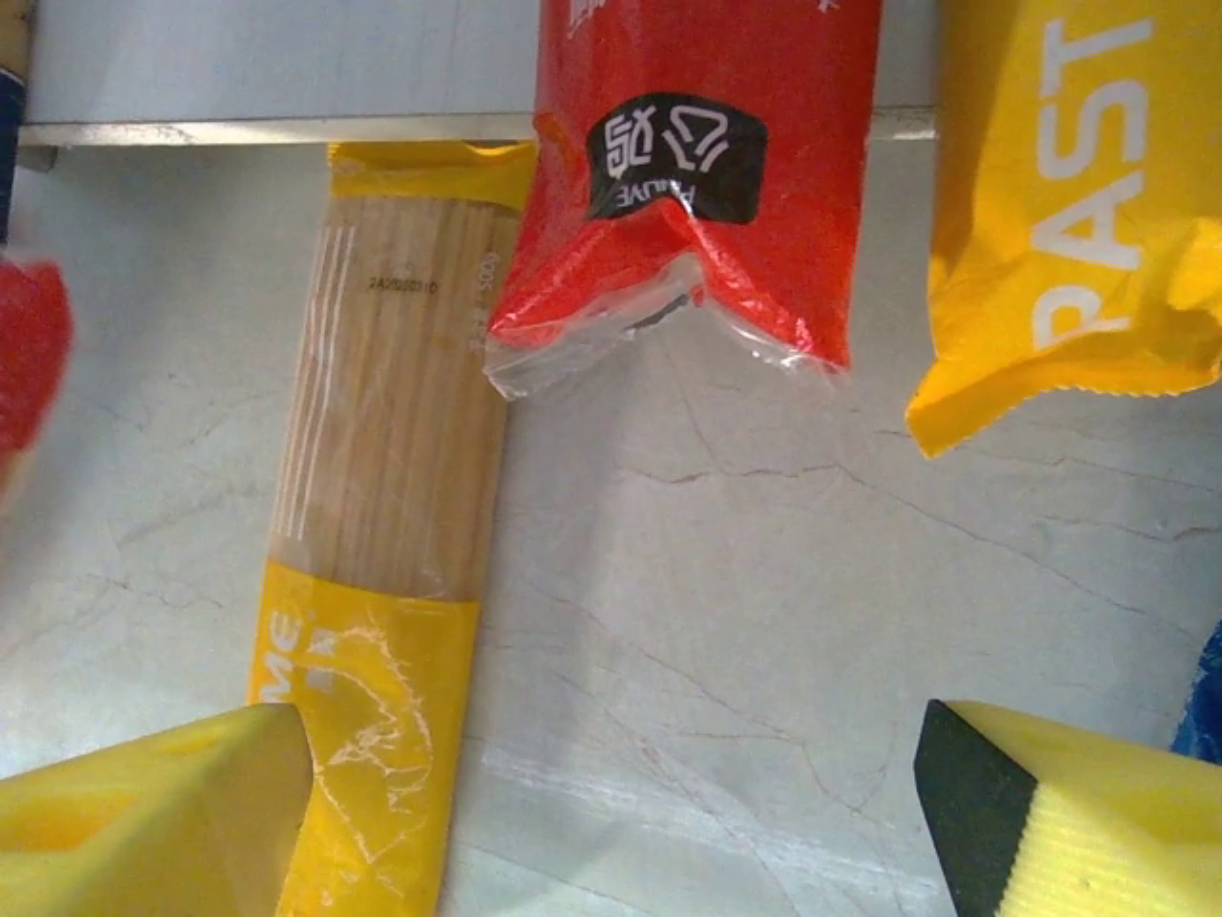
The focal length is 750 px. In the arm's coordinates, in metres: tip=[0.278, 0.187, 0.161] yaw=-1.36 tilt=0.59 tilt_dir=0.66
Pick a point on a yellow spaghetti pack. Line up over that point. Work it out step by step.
Yellow spaghetti pack: pixel (1075, 276)
Where the gripper would land: (745, 600)
Error right in the picture ≈ 0.066 m
Error up in the picture ≈ 0.066 m
Picture right, in the arm's axes = (cos(yaw), sin(yaw)) = (cos(-1.36), sin(-1.36)) = (0.209, -0.978)
Picture up, in the arm's axes = (-sin(yaw), cos(yaw)) = (0.978, 0.209)
Move = error right · picture right + error up · picture up = 0.066 · (0.209, -0.978) + 0.066 · (0.978, 0.209) = (0.078, -0.051) m
Goal = tip + move = (0.278, 0.187) + (0.078, -0.051) = (0.356, 0.136) m
Distance to move = √(0.078² + (-0.051)²) = 0.093 m
Lined up to begin with (within 0.02 m)? 0.093 ≥ 0.02, so no
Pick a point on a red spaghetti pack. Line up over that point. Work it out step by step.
Red spaghetti pack: pixel (701, 125)
Where the gripper would land: (745, 600)
Error right in the picture ≈ 0.007 m (as if seen from straight overhead; perspective puts the point's pixel left of the landing spot)
Error up in the picture ≈ 0.098 m
Picture right, in the arm's axes = (cos(yaw), sin(yaw)) = (cos(-1.36), sin(-1.36)) = (0.209, -0.978)
Picture up, in the arm's axes = (-sin(yaw), cos(yaw)) = (0.978, 0.209)
Move = error right · picture right + error up · picture up = 0.007 · (0.209, -0.978) + 0.098 · (0.978, 0.209) = (0.097, 0.014) m
Goal = tip + move = (0.278, 0.187) + (0.097, 0.014) = (0.375, 0.201) m
Distance to move = √(0.097² + 0.014²) = 0.098 m
Lined up to begin with (within 0.02 m)? 0.098 ≥ 0.02, so no
